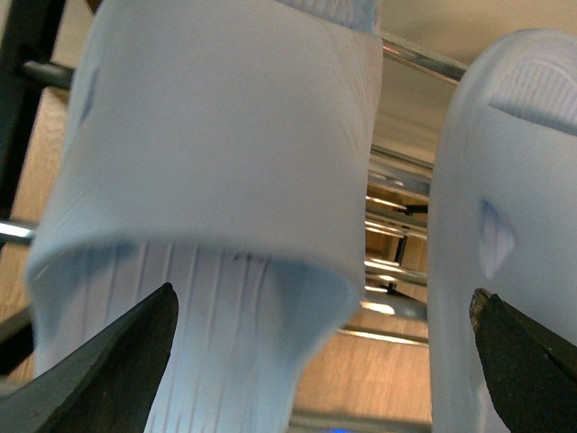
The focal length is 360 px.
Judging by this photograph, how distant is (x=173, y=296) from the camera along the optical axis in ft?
0.320

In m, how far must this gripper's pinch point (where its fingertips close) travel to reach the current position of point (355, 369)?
0.736

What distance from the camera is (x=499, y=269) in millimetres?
128

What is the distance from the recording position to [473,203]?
136 mm

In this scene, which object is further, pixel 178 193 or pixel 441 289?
pixel 441 289

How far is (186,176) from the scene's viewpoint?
0.258 feet

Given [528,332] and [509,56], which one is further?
[509,56]

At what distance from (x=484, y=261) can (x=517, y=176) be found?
0.107 ft

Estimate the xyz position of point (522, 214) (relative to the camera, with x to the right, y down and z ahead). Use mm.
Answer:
(82, -3, 125)

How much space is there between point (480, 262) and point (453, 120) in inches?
2.26

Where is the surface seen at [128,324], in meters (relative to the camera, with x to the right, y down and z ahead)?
(-0.035, 0.022, 0.078)

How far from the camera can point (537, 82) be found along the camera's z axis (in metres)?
0.141

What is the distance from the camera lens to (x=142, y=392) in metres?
0.082

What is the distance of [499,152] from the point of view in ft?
0.434

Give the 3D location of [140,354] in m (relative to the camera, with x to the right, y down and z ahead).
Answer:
(-0.032, 0.029, 0.078)

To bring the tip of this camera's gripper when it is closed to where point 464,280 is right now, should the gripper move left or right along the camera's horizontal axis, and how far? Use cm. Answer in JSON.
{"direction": "right", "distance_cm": 5.9}

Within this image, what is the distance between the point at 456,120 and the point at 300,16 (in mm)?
77

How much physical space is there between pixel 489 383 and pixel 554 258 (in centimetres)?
5.3

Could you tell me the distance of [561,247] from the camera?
117 millimetres

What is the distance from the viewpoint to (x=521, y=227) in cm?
12.4

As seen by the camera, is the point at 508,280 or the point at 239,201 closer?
the point at 239,201

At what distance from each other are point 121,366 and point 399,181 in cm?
13.1

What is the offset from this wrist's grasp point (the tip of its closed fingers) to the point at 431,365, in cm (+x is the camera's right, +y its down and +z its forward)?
(5.1, 3.8, 4.6)

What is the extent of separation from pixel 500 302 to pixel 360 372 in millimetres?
745

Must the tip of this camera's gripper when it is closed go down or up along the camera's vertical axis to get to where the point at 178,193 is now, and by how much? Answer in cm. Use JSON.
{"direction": "up", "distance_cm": 2.7}
